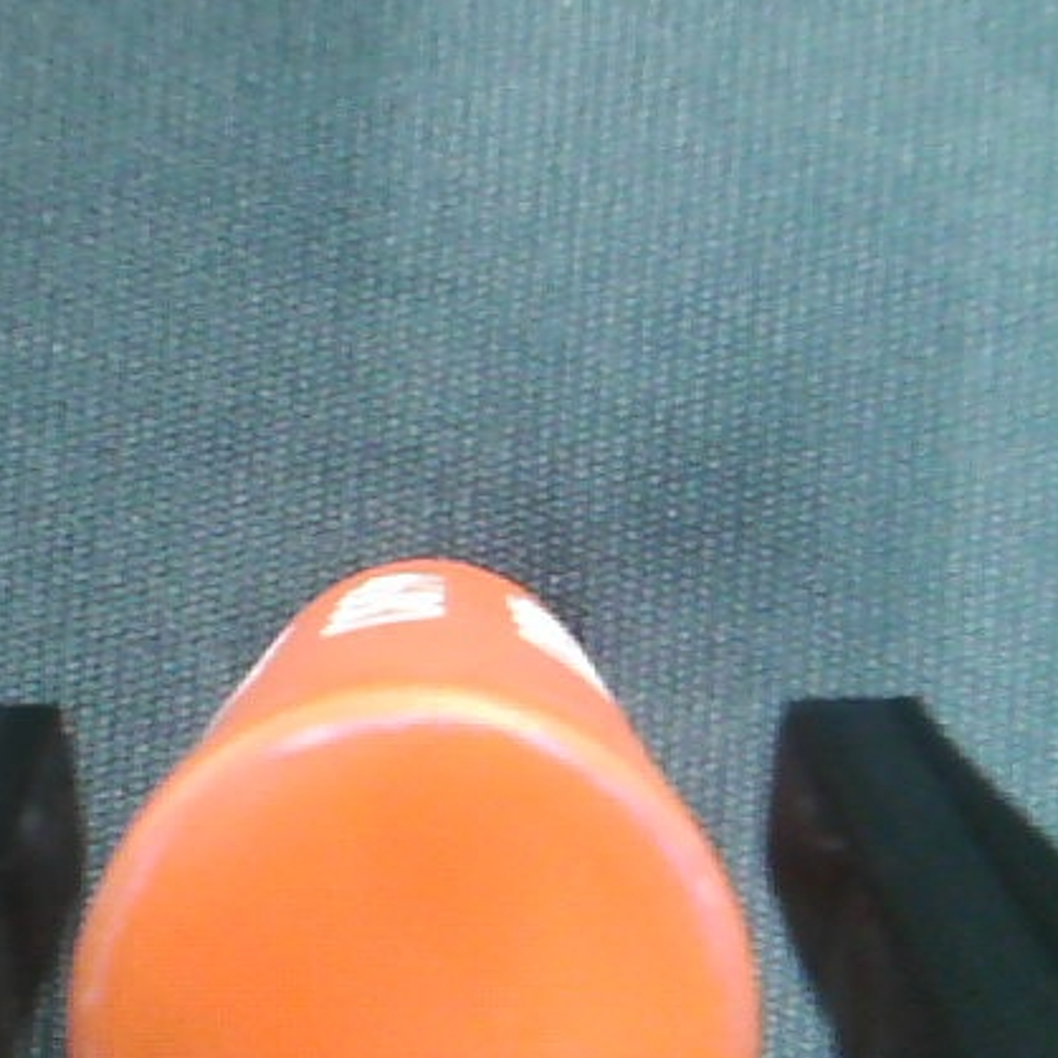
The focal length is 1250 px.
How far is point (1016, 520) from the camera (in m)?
0.153
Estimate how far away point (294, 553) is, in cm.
15.8
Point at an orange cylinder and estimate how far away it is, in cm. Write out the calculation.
Location: (418, 866)
Endpoints: (132, 823), (694, 823)
Span in pixels = 694 - 132 = 562 px
Actual span ≈ 3.9 cm
Depth = focal length · actual span / span in pixels = 1250 · 3.9 / 562 = 8.7 cm
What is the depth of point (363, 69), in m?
0.159
